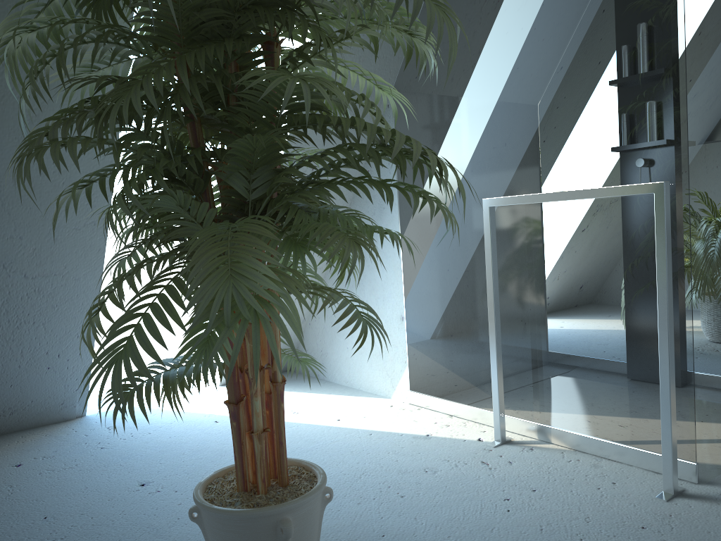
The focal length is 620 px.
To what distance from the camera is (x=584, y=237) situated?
200cm

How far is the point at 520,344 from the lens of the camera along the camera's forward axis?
2.24 meters

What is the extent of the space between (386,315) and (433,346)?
31 cm

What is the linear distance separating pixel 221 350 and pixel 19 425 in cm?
209

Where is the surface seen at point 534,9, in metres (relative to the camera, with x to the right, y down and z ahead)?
(0.58, -0.86, 2.06)

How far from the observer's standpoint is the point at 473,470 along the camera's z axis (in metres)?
1.98

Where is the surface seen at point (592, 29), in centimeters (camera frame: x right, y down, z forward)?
(71, -74, 191)

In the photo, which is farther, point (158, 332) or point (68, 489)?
point (68, 489)

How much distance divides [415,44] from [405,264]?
1297mm

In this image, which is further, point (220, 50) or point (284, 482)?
point (284, 482)

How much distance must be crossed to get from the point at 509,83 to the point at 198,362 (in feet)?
5.14

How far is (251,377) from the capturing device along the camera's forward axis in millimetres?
1268

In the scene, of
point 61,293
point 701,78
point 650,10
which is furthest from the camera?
point 701,78

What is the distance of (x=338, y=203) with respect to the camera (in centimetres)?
292

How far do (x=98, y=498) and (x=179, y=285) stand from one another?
3.87 feet

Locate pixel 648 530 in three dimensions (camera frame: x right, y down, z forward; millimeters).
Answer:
(713, 643, 1544)

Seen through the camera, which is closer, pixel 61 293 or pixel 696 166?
pixel 61 293

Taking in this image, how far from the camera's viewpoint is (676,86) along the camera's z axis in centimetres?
173

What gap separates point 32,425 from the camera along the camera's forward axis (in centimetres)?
274

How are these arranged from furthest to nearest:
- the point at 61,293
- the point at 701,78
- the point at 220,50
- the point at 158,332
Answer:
the point at 701,78 → the point at 61,293 → the point at 220,50 → the point at 158,332

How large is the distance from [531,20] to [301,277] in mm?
1522

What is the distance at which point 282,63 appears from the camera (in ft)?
4.00

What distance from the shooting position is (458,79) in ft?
7.72
